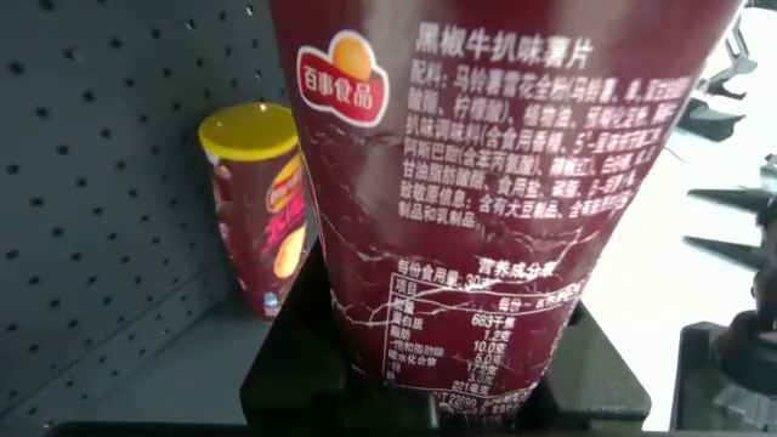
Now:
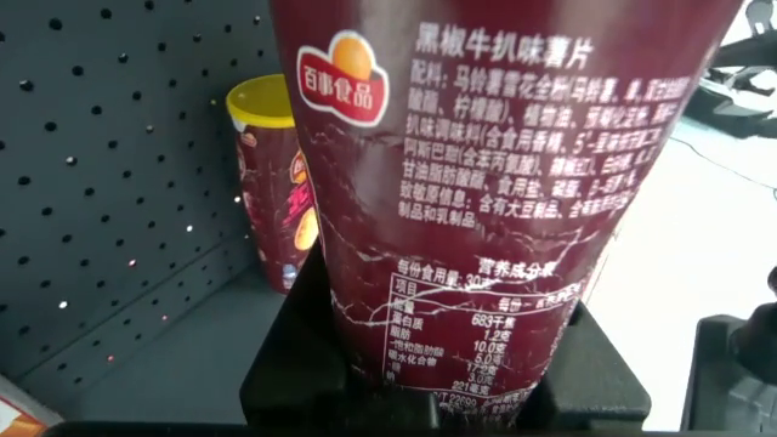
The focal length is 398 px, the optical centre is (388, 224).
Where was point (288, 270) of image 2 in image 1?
[269, 297]
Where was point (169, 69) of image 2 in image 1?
[138, 105]
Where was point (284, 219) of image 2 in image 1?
[263, 248]
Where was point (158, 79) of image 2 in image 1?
[127, 116]
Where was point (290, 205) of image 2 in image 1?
[268, 235]
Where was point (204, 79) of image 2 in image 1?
[176, 113]
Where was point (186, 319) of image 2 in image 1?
[165, 352]
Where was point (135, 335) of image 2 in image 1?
[111, 373]
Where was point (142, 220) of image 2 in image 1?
[115, 256]
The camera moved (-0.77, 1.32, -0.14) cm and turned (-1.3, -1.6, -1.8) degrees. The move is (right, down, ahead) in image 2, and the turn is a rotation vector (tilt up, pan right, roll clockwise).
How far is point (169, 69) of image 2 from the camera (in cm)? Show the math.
Same point in image 1: (138, 105)
Lens distortion: small
Without the rotation = (138, 105) rotated by (1.3, 1.6, 1.8) degrees = (155, 90)
Shift in y = 90 - 69 = 21 px
Pixels from centre = 90 - 224 = -134 px
Depth = (focal length × move down - pixels from centre × move ahead) / shift = (398 × 1.32 - (-134) × (-0.14)) / 21 = (525.36 - 18.76) / 21 = 506.6 / 21 = 24.1 cm
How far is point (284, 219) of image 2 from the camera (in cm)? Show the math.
Same point in image 1: (263, 248)
Lens distortion: small
Without the rotation = (263, 248) rotated by (1.3, 1.6, 1.8) degrees = (275, 235)
Shift in y = 235 - 219 = 16 px
Pixels from centre = 235 - 224 = 11 px
Depth = (focal length × move down - pixels from centre × move ahead) / shift = (398 × 1.32 - 11 × (-0.14)) / 16 = (525.36 - (-1.54)) / 16 = 526.9 / 16 = 32.9 cm
